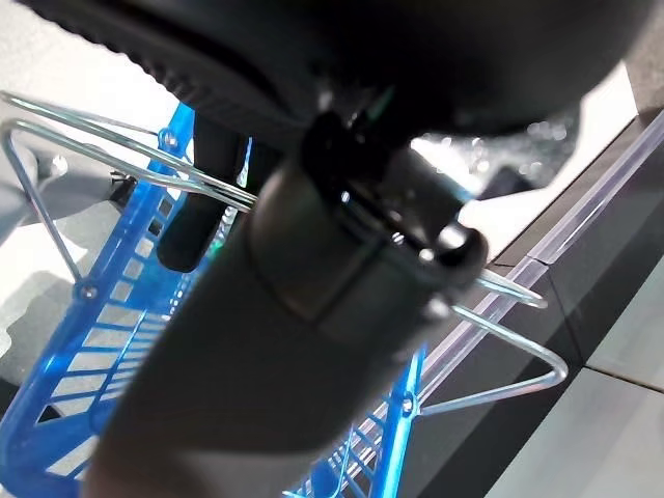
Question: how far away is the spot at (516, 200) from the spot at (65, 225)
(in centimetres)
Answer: Looks like 88.7 centimetres.

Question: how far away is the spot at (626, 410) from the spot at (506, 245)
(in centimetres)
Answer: Looks like 40.4 centimetres.

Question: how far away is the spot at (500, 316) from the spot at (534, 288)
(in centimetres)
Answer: Looks like 10.8 centimetres.

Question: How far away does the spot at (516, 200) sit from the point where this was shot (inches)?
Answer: The camera is 30.0 inches from the spot at (516, 200).

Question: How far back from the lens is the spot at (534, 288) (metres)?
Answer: Roughly 0.624 metres.

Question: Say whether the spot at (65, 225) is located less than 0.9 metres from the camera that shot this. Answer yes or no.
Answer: yes

